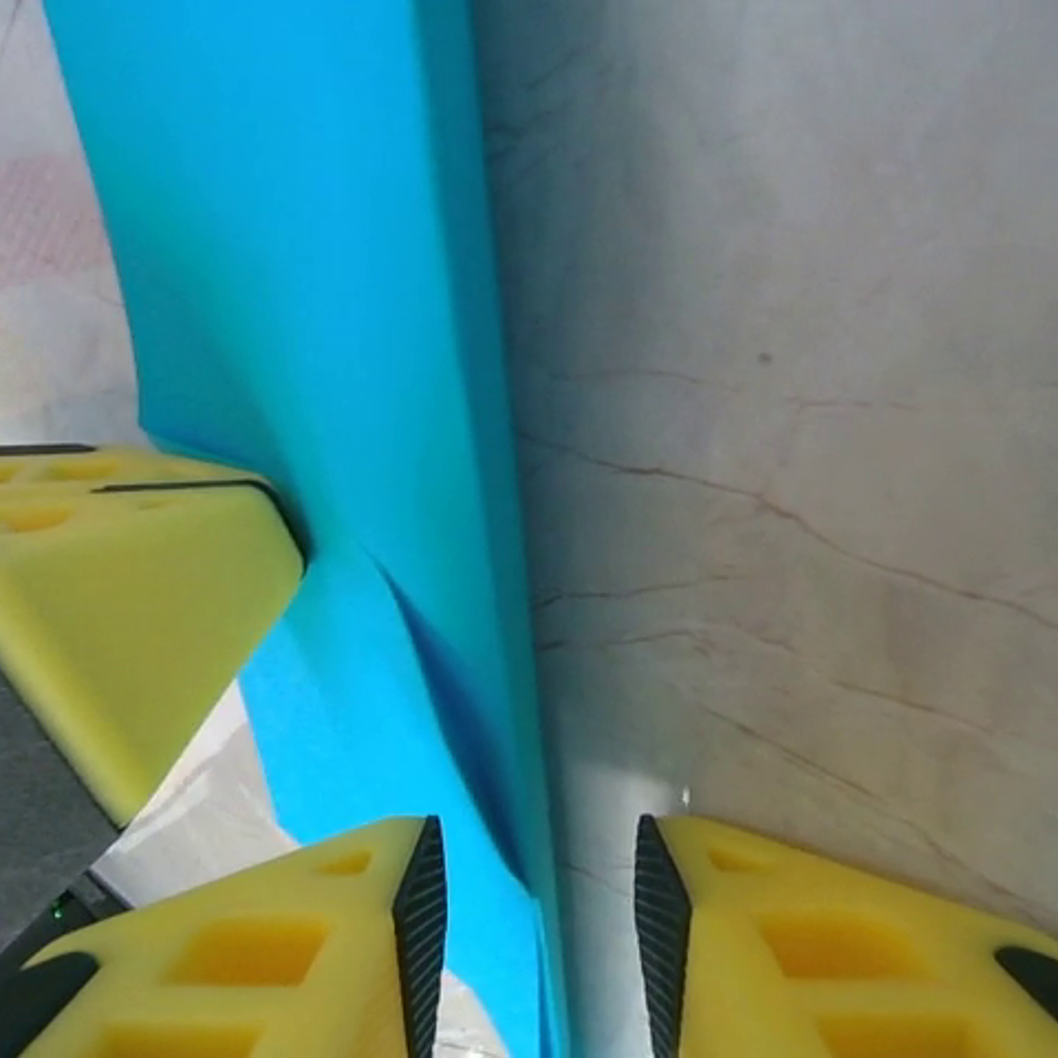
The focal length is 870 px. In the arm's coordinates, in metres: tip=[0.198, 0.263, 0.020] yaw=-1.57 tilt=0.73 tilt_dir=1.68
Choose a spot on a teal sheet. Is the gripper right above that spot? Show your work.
Teal sheet: at (283, 153)
Going straight down, the gripper lands at: (606, 795)
Gap right in the picture ≈ -0.040 m
Gap up in the picture ≈ 0.067 m
Picture right, in the arm's axes = (cos(yaw), sin(yaw)) = (cos(-1.57), sin(-1.57)) = (0.001, -1.000)
Picture up, in the arm's axes = (-sin(yaw), cos(yaw)) = (1.000, 0.001)
Move = gap right × picture right + gap up × picture up = -0.040 × (0.001, -1.000) + 0.067 × (1.000, 0.001) = (0.067, 0.040) m
New position = tip + move = (0.198, 0.263) + (0.067, 0.040) = (0.265, 0.303) m
Length of the move = √(0.067² + 0.040²) = 0.078 m
Lined up (within 0.02 m)? 0.078 ≥ 0.02, so no
